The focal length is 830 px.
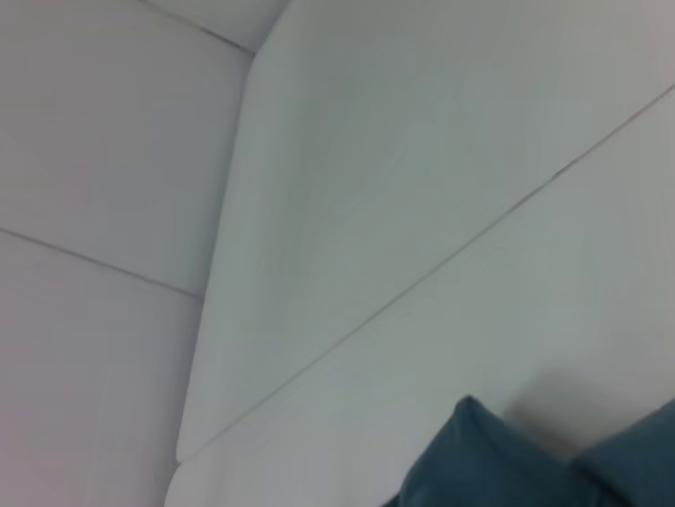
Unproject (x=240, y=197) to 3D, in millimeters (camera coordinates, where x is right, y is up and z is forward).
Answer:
(-116, 67, 1000)

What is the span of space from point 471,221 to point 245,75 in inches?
29.79

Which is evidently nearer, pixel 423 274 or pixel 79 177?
pixel 423 274

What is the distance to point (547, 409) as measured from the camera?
368 mm

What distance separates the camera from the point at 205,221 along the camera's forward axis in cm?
104.8

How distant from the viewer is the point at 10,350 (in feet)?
2.833

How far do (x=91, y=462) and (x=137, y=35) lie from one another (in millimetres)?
554

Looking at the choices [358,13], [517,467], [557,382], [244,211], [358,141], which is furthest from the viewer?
[244,211]

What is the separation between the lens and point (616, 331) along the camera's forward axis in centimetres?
34.5

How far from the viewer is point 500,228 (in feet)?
1.484

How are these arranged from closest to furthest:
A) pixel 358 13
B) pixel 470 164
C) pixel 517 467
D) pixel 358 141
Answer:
pixel 517 467 → pixel 470 164 → pixel 358 141 → pixel 358 13

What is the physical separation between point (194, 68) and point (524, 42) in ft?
2.340

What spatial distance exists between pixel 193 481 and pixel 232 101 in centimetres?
54.6

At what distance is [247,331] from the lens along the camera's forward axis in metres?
0.805

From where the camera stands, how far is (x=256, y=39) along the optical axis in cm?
115.2

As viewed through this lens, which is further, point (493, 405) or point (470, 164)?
point (470, 164)

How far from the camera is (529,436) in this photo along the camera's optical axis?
1.223 feet

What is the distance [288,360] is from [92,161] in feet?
1.471

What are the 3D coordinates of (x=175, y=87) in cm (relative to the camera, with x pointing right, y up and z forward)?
(-21.3, 21.8, 110.2)

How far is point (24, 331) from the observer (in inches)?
34.60

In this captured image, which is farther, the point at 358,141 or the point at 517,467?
the point at 358,141

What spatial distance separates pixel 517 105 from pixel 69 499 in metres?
0.611

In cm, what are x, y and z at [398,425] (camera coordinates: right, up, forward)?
(3.6, -10.0, 48.5)
